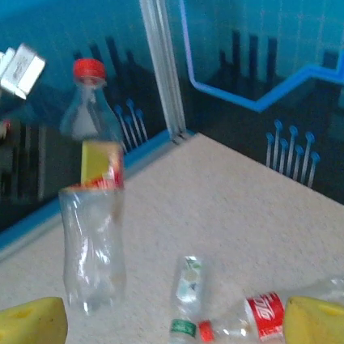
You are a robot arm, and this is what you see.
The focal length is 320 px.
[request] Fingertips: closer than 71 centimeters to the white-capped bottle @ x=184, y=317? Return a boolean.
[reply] True
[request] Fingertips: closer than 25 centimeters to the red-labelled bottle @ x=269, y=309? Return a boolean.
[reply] False
